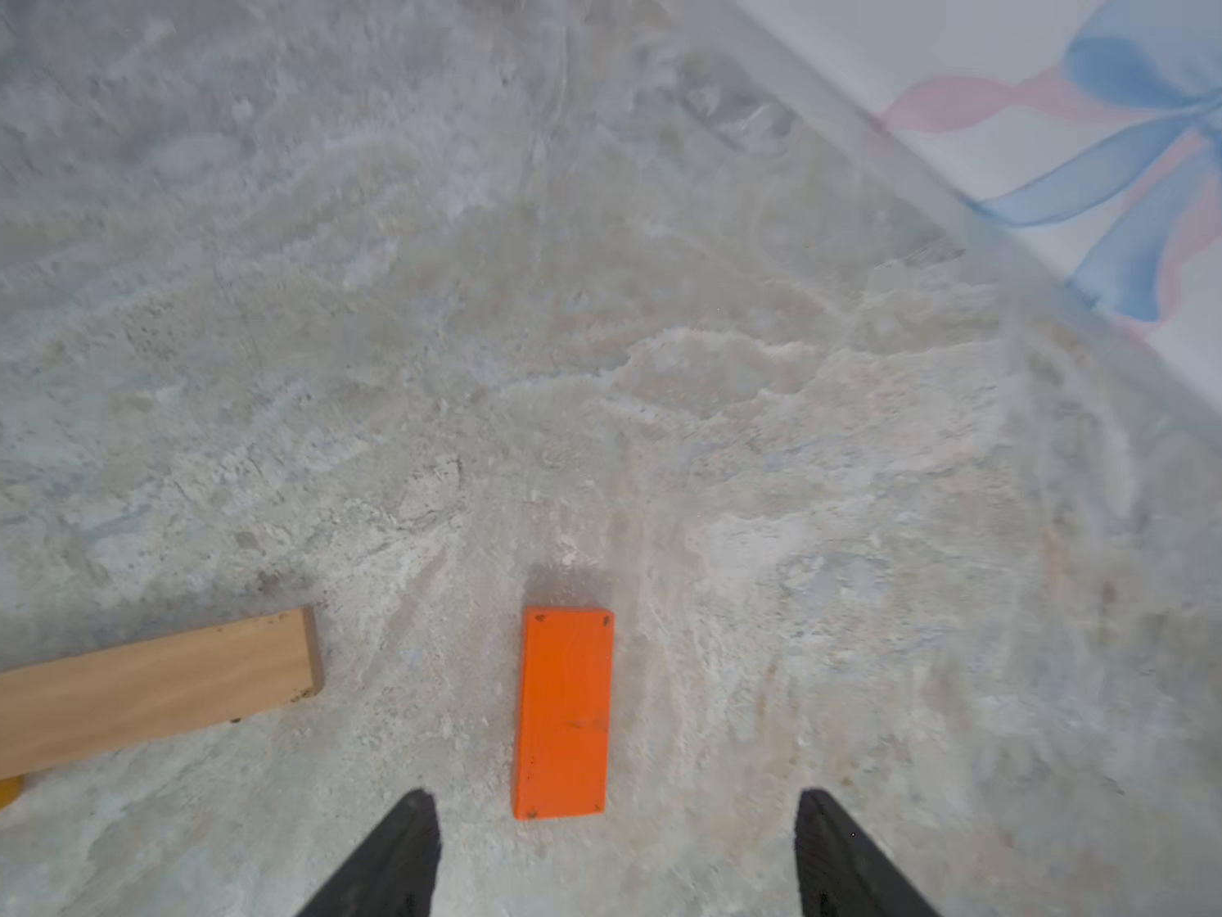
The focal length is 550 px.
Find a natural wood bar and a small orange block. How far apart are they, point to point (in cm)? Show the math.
Natural wood bar: pixel (143, 693), depth: about 14.3 cm
Small orange block: pixel (565, 711), depth: about 17.4 cm
Gap across the image: about 10.8 cm
Depth gap = 17.4 - 14.3 = 3.1 cm
Distance = sqrt(gap across the image^2 + depth gap^2) = sqrt(10.8^2 + 3.1^2) = 11.2 cm
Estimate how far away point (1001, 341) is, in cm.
25.9
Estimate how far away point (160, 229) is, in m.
0.161
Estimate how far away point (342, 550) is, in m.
0.171
